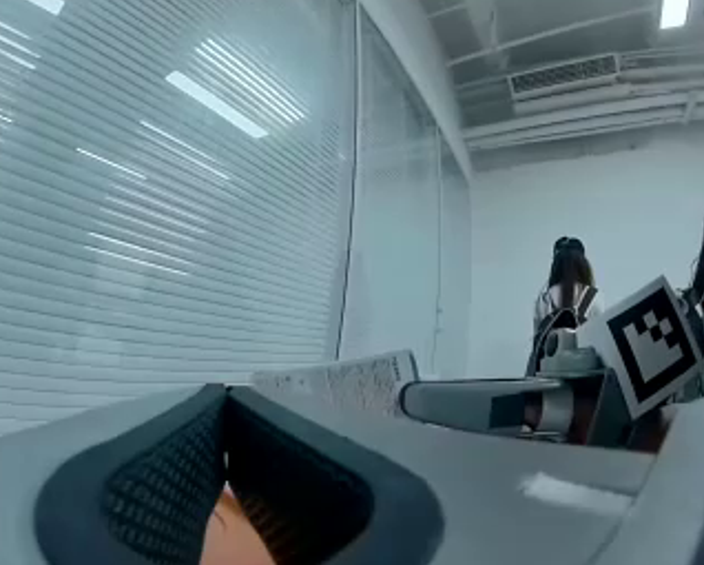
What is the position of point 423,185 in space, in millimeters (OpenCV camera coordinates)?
(390, -493, 1781)

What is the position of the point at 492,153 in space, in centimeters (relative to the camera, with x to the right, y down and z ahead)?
(142.9, -118.2, 326.1)

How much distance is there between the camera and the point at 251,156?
666 millimetres

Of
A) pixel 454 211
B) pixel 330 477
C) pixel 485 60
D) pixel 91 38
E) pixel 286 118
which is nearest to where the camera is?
pixel 330 477

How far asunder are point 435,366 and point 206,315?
1.632 metres

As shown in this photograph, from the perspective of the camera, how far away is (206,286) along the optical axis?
1.893ft

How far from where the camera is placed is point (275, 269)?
0.751 meters

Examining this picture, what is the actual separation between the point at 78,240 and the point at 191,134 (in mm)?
294

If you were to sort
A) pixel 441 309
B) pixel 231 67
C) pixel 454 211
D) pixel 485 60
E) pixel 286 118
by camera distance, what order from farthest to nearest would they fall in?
1. pixel 485 60
2. pixel 454 211
3. pixel 441 309
4. pixel 286 118
5. pixel 231 67

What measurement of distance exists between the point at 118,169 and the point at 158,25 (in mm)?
309

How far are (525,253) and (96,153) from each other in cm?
322.4

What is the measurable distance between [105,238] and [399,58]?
171.8 centimetres

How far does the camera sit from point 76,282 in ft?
1.176

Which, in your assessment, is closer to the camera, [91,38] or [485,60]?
[91,38]

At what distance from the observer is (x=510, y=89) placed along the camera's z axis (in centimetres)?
253.9

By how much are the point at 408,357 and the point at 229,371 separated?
1.611ft

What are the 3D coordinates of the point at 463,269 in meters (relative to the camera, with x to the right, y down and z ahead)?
(0.855, -0.089, 2.700)

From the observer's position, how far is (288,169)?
2.573 feet

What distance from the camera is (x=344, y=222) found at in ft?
3.361

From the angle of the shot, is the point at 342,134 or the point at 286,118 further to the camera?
the point at 342,134

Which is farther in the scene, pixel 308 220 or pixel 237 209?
pixel 308 220

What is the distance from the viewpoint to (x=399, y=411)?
9.87 inches

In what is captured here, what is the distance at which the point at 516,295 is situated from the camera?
2944mm
